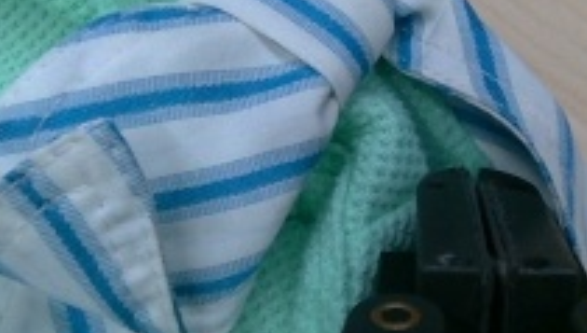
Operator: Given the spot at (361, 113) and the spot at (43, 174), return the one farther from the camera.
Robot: the spot at (361, 113)
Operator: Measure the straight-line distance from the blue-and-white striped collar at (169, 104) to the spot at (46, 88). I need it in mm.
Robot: 16 mm
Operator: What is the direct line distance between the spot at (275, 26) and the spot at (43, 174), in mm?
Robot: 39 mm
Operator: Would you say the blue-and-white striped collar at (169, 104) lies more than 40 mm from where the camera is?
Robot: yep
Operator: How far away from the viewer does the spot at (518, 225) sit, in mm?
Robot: 78 mm
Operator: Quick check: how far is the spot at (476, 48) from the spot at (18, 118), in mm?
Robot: 74 mm
